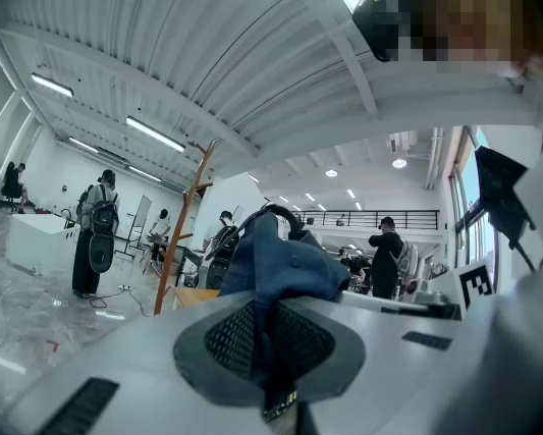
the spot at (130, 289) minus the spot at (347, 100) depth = 0.39 meters.
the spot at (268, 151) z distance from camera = 2.47 meters.
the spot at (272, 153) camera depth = 2.40 meters.
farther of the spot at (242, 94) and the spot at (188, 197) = The spot at (242, 94).
